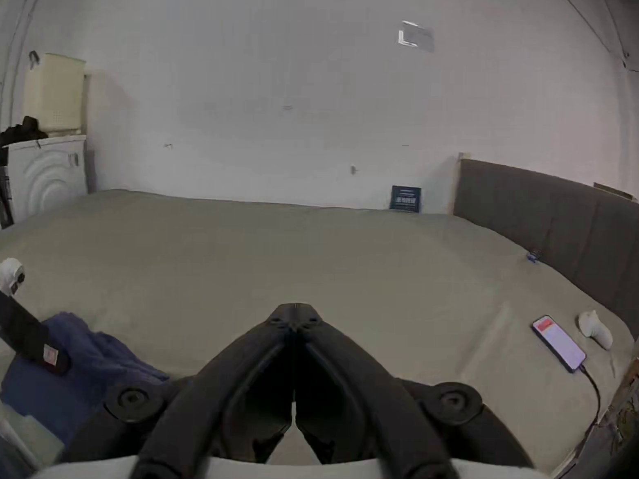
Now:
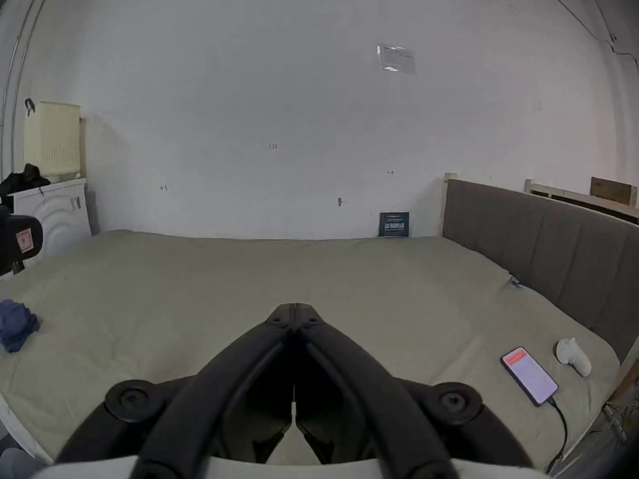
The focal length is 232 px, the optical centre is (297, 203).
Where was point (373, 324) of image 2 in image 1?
[400, 285]
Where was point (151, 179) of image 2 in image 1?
[155, 137]
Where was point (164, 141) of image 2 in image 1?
[173, 98]
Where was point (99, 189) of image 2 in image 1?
[99, 146]
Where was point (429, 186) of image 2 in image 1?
[442, 164]
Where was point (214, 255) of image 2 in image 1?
[220, 214]
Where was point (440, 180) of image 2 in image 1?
[453, 158]
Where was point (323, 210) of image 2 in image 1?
[335, 178]
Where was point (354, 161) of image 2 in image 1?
[370, 130]
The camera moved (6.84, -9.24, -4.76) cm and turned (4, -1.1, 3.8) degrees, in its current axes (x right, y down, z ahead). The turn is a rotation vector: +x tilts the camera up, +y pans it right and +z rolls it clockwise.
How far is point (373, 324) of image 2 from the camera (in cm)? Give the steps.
Match in image 1: (400, 285)
Lens distortion: too large to triangulate
Depth ≈ 49.8 cm
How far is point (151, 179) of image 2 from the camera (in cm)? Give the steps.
Match in image 1: (155, 137)
Lens distortion: too large to triangulate
Depth ≈ 116.8 cm
